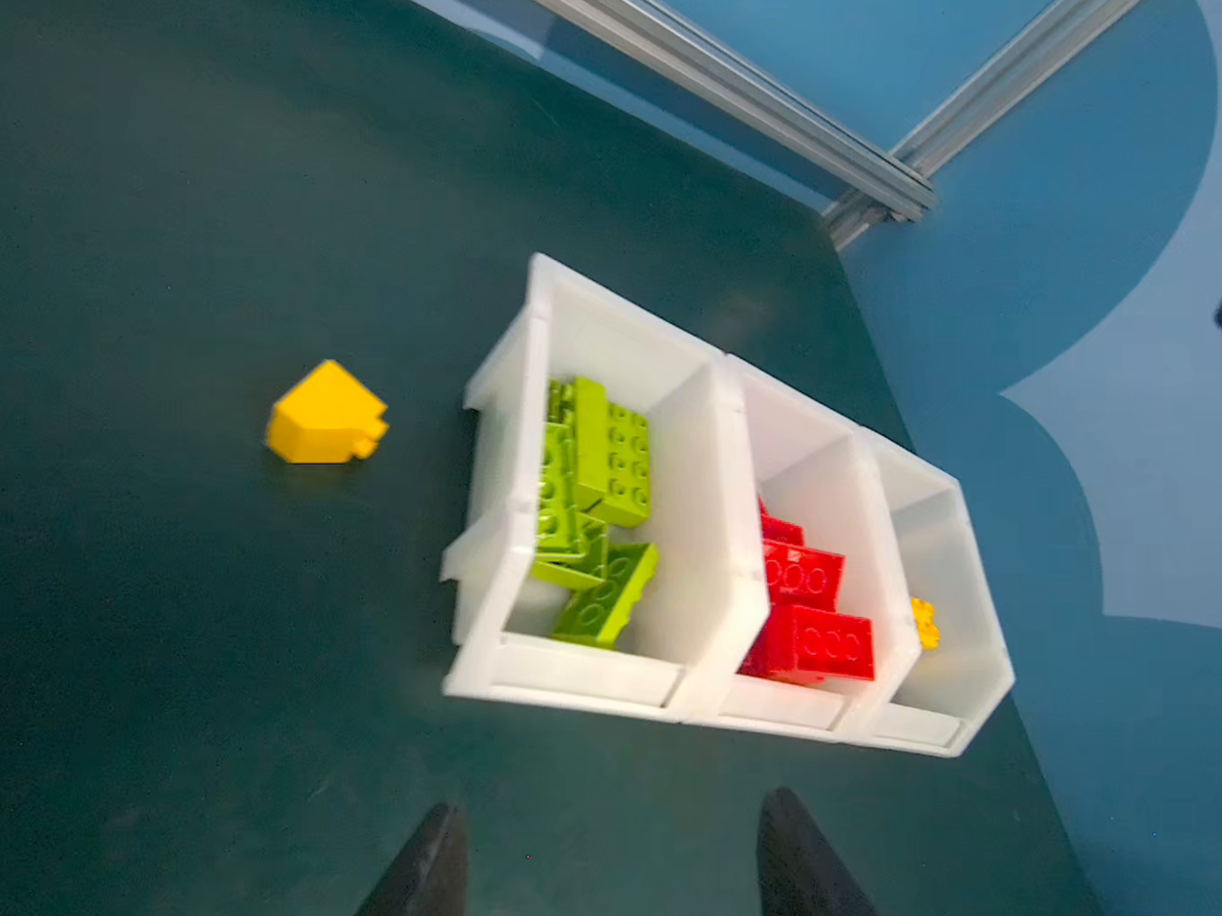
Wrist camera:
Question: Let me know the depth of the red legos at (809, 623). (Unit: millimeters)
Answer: Approximately 314 mm.

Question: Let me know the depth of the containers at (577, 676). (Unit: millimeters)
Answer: Approximately 256 mm.

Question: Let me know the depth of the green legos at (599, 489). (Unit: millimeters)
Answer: Approximately 300 mm.

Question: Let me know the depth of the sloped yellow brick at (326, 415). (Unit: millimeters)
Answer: Approximately 241 mm.

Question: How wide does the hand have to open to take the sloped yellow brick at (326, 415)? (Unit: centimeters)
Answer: Approximately 4 cm.

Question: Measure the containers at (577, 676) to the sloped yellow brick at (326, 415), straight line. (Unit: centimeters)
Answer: Approximately 14 cm.

